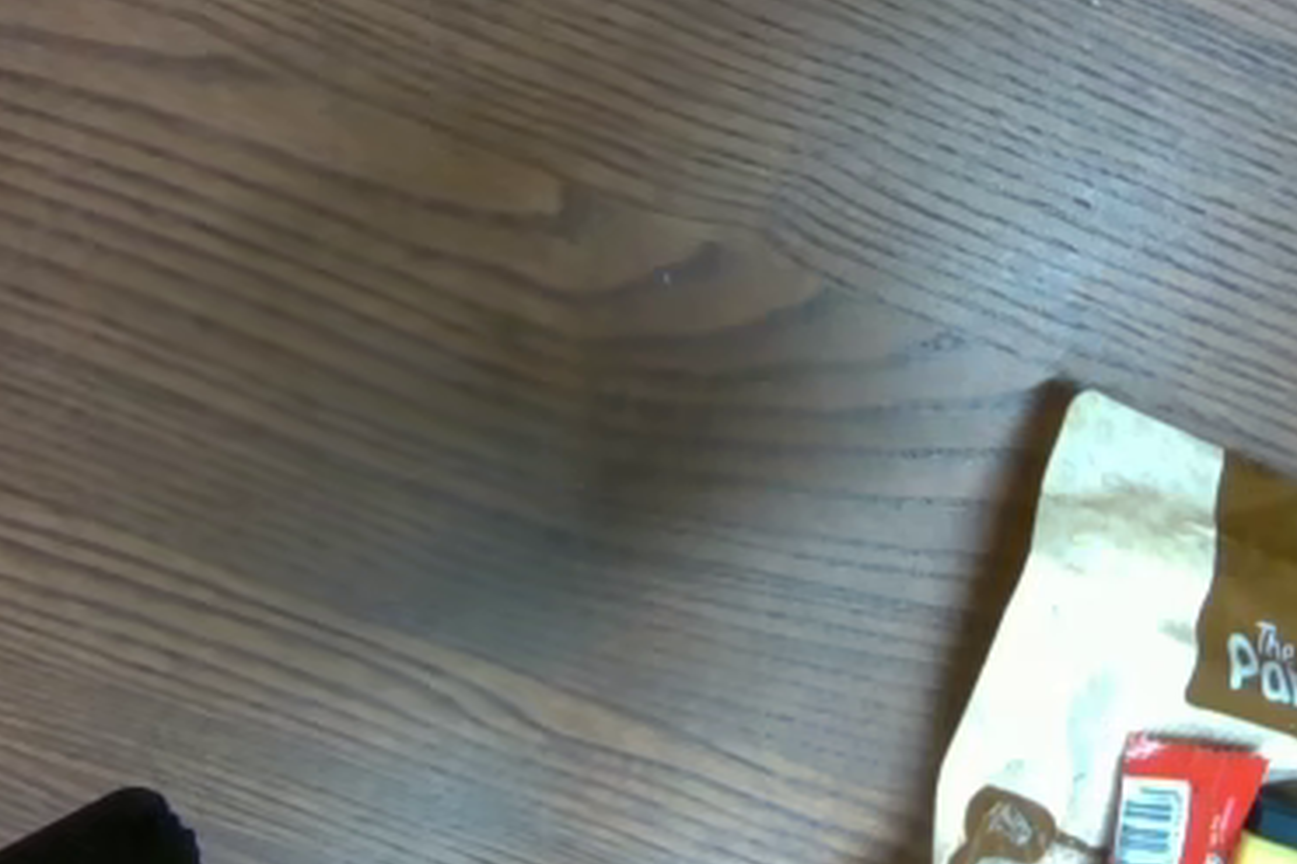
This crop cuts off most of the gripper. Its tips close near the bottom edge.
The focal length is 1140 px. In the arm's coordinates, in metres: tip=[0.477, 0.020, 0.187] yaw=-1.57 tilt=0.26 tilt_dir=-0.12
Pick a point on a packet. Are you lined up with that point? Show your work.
Packet: pixel (1242, 613)
Where the gripper would land: (744, 437)
Gap right in the picture ≈ 0.116 m
Gap up in the picture ≈ -0.035 m
Picture right, in the arm's axes = (cos(yaw), sin(yaw)) = (cos(-1.57), sin(-1.57)) = (0.001, -1.000)
Picture up, in the arm's axes = (-sin(yaw), cos(yaw)) = (1.000, 0.001)
Move = gap right × picture right + gap up × picture up = 0.116 × (0.001, -1.000) + (-0.035) × (1.000, 0.001) = (-0.035, -0.116) m
Goal = tip + move = (0.477, 0.020) + (-0.035, -0.116) = (0.442, -0.096) m
Distance to move = √((-0.035)² + (-0.116)²) = 0.121 m
Lined up (within 0.02 m)? 0.121 ≥ 0.02, so no
